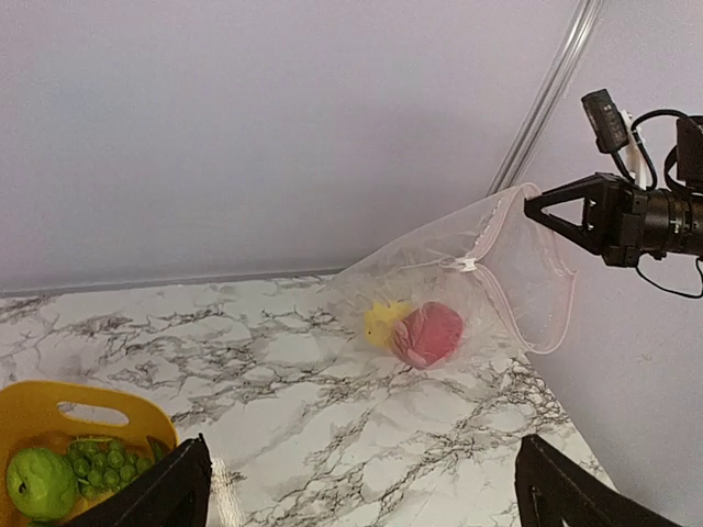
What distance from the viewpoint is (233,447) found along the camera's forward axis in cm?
39.0

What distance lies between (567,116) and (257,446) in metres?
0.76

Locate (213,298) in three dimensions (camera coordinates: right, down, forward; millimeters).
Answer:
(-228, 43, 553)

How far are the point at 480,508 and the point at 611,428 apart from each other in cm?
33.4

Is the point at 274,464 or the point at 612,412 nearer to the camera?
the point at 274,464

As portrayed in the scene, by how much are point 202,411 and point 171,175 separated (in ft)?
1.04

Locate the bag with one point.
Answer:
[461, 275]

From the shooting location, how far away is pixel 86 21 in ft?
0.89

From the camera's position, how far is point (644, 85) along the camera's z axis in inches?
17.54

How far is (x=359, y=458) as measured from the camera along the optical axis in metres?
0.43

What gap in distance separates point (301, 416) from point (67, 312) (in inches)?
15.04

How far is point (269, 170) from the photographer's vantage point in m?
0.52

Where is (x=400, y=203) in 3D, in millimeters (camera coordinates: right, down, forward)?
(77, -124, 673)

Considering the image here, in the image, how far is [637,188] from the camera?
243mm

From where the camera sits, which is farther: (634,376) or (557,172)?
(557,172)

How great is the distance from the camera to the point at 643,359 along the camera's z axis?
19.46 inches

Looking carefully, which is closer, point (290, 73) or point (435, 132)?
point (290, 73)

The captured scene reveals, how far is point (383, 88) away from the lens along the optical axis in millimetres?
498
